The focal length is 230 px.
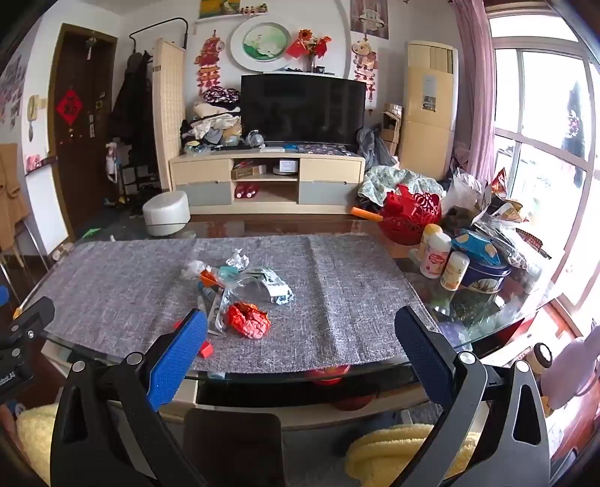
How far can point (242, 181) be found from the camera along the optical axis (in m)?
1.742

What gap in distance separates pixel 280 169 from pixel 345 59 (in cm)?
127.7

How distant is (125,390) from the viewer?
0.046m

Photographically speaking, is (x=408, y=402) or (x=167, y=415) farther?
(x=408, y=402)

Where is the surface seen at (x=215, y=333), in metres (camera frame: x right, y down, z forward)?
(-0.136, 0.141, 0.337)

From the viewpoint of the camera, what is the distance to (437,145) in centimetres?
153.1

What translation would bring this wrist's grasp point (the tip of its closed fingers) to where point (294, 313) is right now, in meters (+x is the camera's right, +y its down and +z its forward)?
(-0.010, 0.080, 0.265)

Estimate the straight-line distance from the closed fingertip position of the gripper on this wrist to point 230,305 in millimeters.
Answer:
293

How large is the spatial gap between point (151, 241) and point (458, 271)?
0.804 m

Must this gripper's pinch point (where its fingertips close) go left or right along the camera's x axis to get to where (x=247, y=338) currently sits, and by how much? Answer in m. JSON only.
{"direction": "left", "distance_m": 0.083}

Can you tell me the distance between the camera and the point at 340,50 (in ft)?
4.975

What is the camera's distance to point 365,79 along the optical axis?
1.673 meters

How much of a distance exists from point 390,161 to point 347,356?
1.706 meters

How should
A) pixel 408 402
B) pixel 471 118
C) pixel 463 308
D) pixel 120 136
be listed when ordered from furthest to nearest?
pixel 120 136 → pixel 471 118 → pixel 408 402 → pixel 463 308

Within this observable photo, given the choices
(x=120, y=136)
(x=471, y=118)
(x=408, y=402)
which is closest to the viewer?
(x=408, y=402)

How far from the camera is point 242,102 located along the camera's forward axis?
5.276 ft

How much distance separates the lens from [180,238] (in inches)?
23.57

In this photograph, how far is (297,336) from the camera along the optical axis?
1.151 ft

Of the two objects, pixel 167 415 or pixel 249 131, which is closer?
pixel 167 415

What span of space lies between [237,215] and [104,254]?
122.6cm

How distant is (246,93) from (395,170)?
4.544 ft

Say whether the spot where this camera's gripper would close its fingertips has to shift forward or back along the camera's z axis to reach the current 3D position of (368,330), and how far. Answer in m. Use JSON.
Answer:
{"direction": "forward", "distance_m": 0.231}

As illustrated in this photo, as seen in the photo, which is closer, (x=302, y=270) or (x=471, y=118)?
(x=302, y=270)

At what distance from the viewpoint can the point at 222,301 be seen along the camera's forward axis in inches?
14.72

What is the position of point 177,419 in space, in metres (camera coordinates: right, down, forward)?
(-0.326, 0.464, 0.424)

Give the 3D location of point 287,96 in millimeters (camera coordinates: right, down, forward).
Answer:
(-105, -1259, 1633)

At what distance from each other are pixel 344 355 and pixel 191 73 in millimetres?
2360
